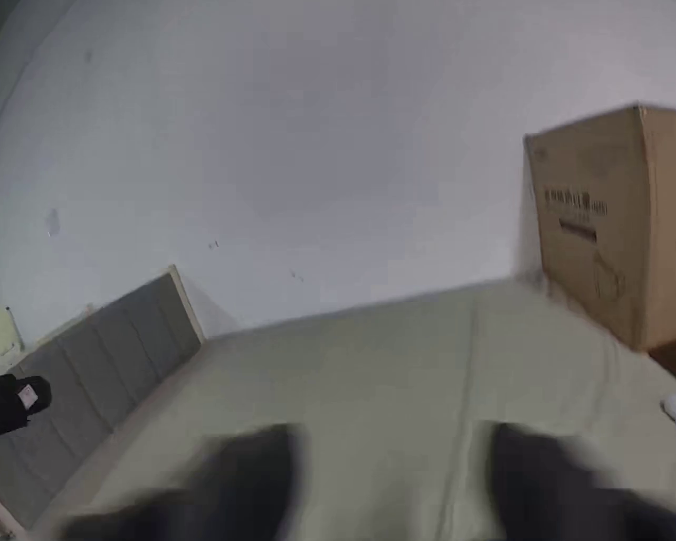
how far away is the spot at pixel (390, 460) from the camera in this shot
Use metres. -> ~0.408 metres
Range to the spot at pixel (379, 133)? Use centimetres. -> ~95.7 centimetres
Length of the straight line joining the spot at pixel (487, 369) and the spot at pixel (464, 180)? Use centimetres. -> ~66.5 centimetres
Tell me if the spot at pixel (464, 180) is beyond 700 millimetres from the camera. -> Yes
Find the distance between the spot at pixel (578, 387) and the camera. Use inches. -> ~15.3 inches
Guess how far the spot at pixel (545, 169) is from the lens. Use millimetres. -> ~749 millimetres
